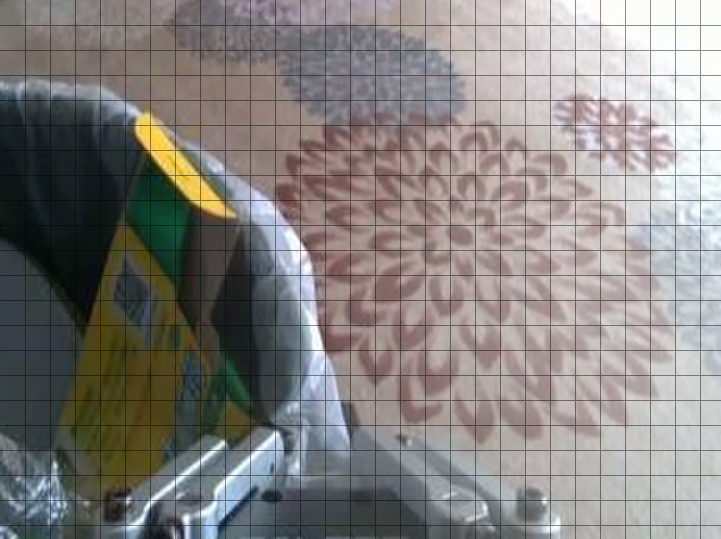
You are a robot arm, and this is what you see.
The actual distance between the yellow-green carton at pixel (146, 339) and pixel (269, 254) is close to two inches.
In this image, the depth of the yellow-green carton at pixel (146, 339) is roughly seven inches.
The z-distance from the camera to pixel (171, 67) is forty-four inches.
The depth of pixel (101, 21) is forty-eight inches.
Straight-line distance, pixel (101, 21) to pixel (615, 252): forty inches.
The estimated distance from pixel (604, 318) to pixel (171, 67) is thirty-one inches.
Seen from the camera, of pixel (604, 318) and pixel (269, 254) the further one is pixel (604, 318).
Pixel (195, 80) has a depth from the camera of forty-three inches.
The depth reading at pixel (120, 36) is forty-six inches.
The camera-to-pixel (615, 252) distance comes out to thirty-eight inches.
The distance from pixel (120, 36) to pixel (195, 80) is eight inches.
